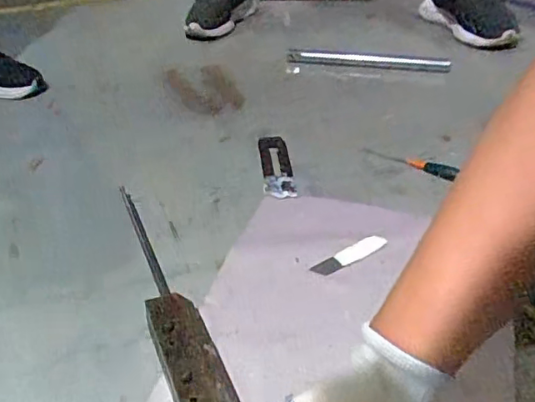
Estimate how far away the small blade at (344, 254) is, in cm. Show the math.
Edge pixels: (315, 273), (384, 238)
Physical size ≈ 9.1 cm
Apparent size = √((384 − 315)² + (273 − 238)²) = 77 px
Focal length ≈ 550 px
Depth = focal length × physical size ÷ apparent size = 550 × 9.1 ÷ 77 = 65.0 cm
